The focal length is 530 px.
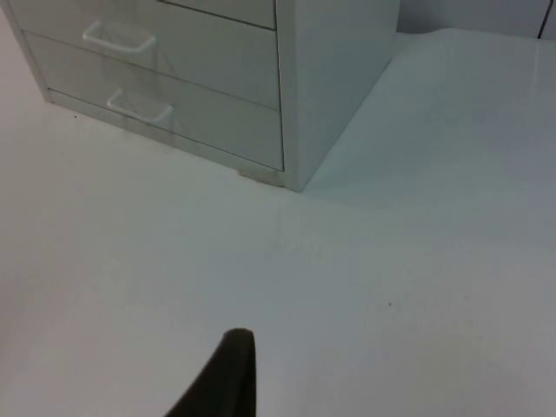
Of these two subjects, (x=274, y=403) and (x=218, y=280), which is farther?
(x=218, y=280)

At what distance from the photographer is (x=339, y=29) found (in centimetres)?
45.9

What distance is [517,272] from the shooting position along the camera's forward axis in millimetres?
445

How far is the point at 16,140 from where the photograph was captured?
1.935 ft

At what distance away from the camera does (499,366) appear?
392 millimetres

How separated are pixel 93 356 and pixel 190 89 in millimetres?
246

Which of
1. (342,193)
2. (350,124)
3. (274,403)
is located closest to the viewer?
(274,403)

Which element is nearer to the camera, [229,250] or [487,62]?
[229,250]

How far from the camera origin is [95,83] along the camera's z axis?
56.3cm

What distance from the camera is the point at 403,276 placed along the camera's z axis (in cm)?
44.8

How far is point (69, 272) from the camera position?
46.7 centimetres

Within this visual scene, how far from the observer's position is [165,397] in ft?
1.275

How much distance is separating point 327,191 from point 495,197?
15.7 cm

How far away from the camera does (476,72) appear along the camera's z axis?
2.076ft

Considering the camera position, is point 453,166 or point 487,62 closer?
point 453,166

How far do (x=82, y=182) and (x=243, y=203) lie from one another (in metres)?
0.169

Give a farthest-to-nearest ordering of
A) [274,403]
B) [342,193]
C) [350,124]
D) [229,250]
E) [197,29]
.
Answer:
[350,124] > [342,193] > [229,250] > [197,29] > [274,403]

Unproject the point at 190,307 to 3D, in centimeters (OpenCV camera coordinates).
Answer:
(-7.1, 7.0, 43.8)

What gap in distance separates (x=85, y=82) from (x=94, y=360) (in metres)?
0.308

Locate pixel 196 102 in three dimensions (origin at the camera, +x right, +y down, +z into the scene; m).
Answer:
(-0.075, -0.113, 0.497)

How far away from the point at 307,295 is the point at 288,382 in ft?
0.253

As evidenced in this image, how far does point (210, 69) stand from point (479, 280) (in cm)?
28.8

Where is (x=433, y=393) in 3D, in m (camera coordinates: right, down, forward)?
(0.112, 0.122, 0.381)
